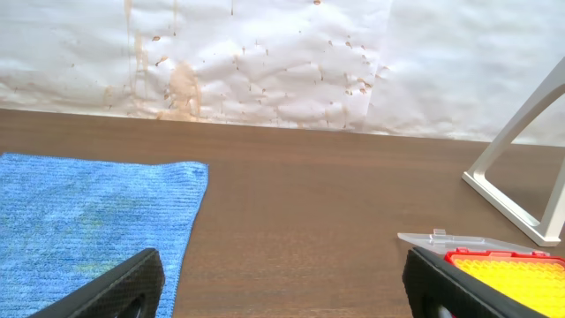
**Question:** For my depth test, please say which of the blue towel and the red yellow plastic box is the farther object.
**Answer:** blue towel

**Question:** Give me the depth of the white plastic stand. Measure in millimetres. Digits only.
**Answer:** 375

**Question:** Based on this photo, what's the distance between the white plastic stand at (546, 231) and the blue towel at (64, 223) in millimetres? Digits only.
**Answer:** 597

